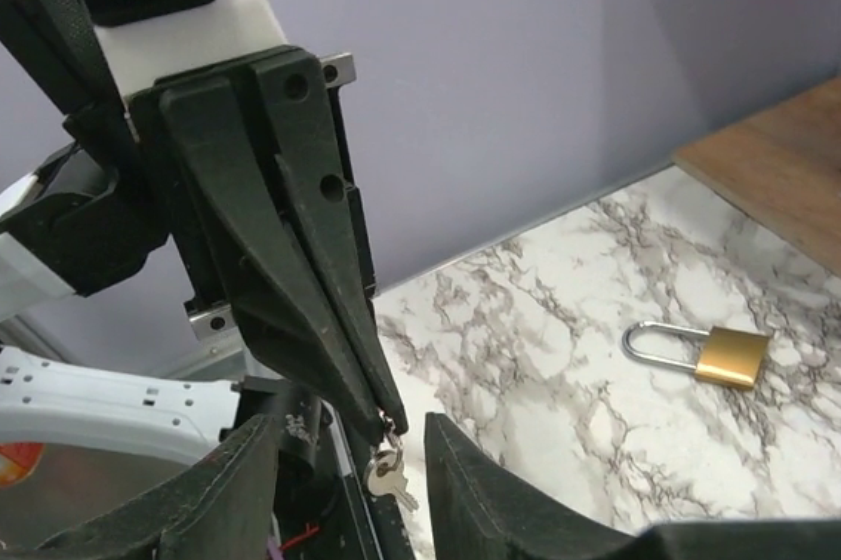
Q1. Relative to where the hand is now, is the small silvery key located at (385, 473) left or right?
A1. right

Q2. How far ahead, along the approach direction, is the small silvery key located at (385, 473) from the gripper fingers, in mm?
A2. 8

